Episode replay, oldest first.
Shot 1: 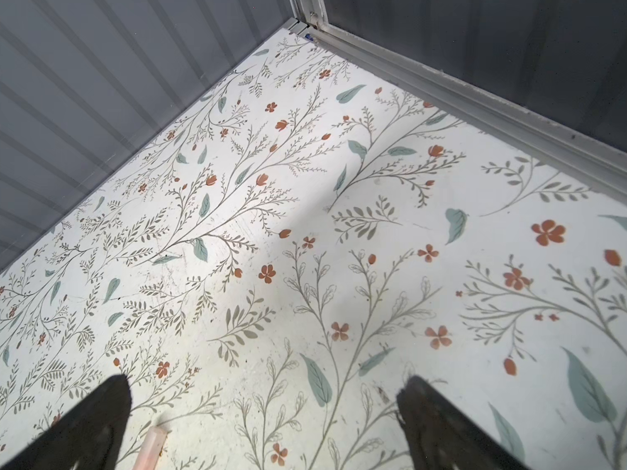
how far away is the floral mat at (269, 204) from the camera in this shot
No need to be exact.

Approximately 28 centimeters.

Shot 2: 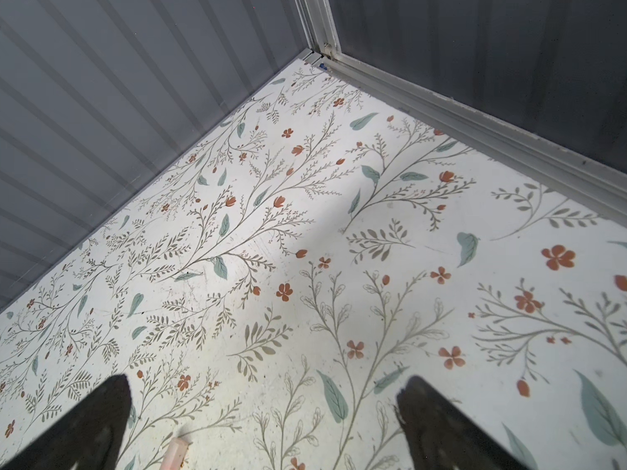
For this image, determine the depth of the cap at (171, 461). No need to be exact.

Approximately 21 centimeters.

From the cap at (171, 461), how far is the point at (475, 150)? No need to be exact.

Approximately 36 centimeters.

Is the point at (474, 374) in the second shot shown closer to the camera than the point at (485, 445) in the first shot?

Nope.

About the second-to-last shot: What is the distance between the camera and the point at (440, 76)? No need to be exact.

Approximately 35 centimeters.

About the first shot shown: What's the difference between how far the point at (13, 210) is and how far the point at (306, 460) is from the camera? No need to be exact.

Approximately 21 centimeters.

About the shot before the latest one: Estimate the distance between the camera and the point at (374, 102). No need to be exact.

Approximately 30 centimeters.

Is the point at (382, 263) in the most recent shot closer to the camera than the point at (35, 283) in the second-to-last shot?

Yep.

